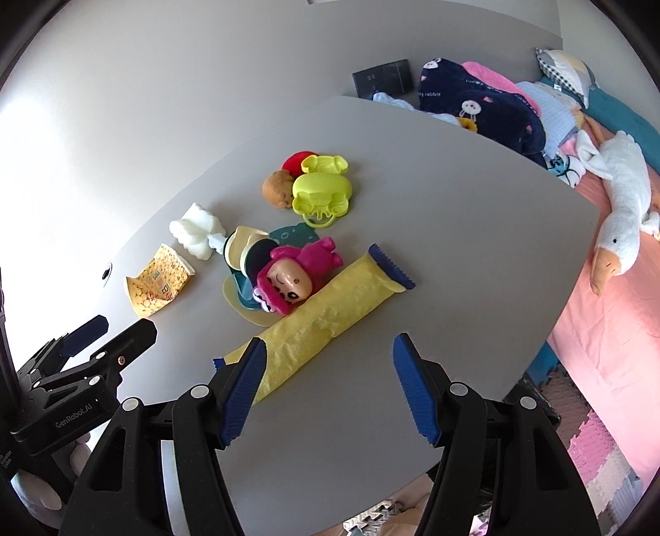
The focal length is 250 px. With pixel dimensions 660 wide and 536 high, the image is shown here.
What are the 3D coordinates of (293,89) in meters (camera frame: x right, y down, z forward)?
(-0.066, -0.345, 0.370)

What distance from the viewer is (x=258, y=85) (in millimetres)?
331

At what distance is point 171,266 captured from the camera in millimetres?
240

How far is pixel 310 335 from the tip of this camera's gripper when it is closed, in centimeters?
2.9

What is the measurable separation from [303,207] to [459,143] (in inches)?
8.12

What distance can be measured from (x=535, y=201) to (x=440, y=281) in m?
0.143

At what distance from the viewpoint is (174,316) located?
226 millimetres

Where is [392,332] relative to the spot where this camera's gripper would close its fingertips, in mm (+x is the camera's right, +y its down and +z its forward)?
(41, 0, 34)

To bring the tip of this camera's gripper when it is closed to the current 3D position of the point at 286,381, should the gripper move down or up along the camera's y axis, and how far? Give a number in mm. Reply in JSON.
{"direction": "down", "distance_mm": 36}

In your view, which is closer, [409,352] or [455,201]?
[409,352]

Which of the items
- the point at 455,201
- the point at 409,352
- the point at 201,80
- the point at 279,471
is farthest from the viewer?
the point at 201,80

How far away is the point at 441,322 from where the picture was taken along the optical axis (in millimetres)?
156

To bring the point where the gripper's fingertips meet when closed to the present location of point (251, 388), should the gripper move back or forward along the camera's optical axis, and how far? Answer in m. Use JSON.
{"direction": "back", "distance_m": 0.037}

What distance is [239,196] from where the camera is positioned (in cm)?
29.9

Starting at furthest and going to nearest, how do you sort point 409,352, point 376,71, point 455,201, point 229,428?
point 376,71, point 455,201, point 409,352, point 229,428

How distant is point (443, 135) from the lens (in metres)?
0.261

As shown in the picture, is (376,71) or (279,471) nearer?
(279,471)

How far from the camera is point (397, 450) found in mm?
122

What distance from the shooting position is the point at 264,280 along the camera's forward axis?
164 millimetres

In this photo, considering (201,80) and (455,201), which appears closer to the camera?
(455,201)

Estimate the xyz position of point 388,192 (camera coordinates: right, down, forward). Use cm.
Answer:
(5.7, -8.1, 22.9)

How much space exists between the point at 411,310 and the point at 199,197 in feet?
1.109

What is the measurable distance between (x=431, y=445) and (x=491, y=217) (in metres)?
0.186

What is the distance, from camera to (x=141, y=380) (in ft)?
0.641

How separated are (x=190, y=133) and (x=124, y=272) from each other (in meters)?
0.251

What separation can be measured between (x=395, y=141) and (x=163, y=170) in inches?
14.55

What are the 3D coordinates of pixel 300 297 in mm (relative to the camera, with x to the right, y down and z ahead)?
(-19, 13, 168)
